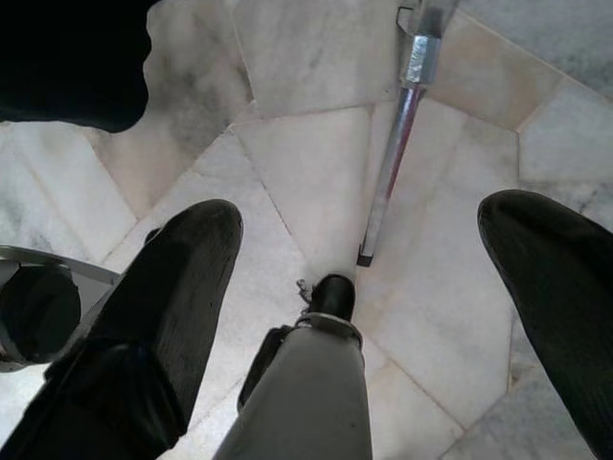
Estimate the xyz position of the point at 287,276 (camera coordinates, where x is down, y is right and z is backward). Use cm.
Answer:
(8.4, -3.2, -63.5)

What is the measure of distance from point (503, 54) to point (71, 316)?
666 mm

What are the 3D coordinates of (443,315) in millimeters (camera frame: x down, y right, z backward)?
(144, 216, -613)

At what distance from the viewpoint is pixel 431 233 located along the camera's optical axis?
0.612 m

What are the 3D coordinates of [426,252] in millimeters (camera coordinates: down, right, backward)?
(44, 189, -614)

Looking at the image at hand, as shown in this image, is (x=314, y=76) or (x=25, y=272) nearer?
(x=25, y=272)

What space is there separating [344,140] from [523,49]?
304 millimetres

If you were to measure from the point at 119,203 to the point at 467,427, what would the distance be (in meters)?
0.682

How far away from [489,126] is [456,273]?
0.235 metres

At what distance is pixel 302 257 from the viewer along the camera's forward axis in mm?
631

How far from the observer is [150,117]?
64.8 cm

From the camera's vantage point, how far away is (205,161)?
0.641 m

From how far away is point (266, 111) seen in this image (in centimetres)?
62.8

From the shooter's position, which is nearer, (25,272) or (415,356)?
(25,272)

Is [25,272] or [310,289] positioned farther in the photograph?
[310,289]

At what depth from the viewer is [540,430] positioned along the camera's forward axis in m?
0.601

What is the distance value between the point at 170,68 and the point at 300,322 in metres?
0.471

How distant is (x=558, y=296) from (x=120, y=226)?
69.6cm

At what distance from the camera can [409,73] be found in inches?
14.01

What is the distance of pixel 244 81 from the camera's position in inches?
24.79

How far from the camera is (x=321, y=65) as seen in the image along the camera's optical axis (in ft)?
2.020
